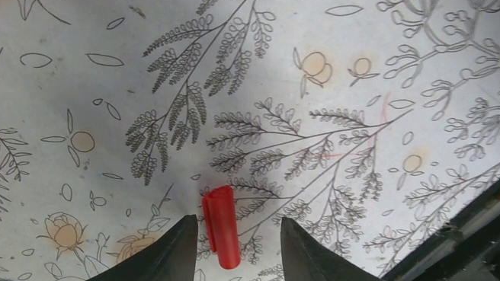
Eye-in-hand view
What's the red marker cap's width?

14 mm

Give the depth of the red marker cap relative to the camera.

143 mm

